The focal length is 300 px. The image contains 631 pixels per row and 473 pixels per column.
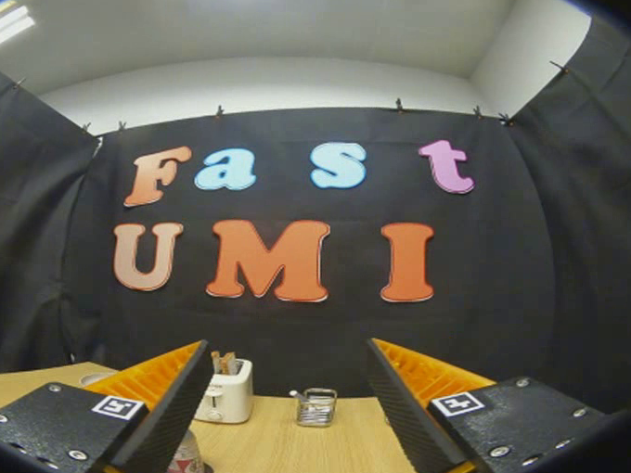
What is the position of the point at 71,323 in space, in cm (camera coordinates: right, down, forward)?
(-90.1, 37.9, 82.3)

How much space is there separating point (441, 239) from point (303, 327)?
1.791 ft

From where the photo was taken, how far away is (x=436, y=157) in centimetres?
102.3

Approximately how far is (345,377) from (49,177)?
4.528 feet

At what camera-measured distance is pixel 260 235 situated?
38.02 inches

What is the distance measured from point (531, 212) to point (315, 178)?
2.783 feet

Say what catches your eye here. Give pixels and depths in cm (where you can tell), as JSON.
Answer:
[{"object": "small wire basket", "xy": [315, 408]}, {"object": "wooden desk", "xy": [289, 467]}, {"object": "white toaster", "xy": [226, 391], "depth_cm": 57.0}]

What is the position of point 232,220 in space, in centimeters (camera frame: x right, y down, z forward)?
(-27.5, -6.3, 98.1)

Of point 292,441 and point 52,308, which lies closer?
point 292,441

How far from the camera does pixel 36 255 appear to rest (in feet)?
2.490

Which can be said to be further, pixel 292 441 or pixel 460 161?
pixel 460 161

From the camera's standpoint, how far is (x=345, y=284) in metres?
0.918

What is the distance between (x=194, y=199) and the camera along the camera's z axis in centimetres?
100.9

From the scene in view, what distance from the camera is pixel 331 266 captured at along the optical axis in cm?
93.2

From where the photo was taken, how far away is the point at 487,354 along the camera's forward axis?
2.777ft

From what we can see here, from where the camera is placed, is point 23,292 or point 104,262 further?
point 104,262

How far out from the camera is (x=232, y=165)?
3.400 ft

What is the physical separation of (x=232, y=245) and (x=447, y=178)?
0.795m
